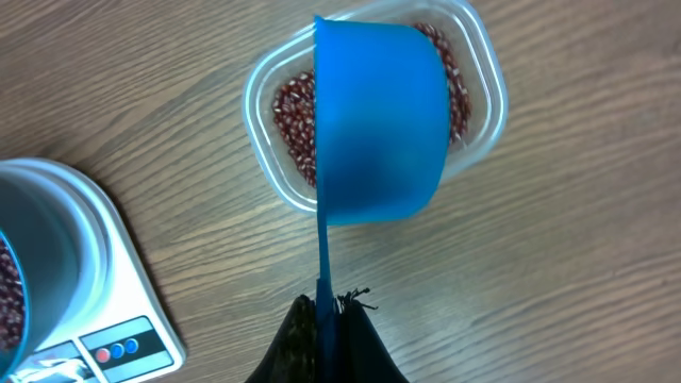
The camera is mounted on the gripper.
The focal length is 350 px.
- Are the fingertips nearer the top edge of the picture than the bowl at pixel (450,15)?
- no
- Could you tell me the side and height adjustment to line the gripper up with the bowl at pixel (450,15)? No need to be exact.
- right 7 cm, up 8 cm
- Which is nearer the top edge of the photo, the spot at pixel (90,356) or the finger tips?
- the finger tips
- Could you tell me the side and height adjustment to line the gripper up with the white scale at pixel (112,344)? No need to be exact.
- left 20 cm, down 18 cm
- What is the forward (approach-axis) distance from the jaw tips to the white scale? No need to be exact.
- 15 cm
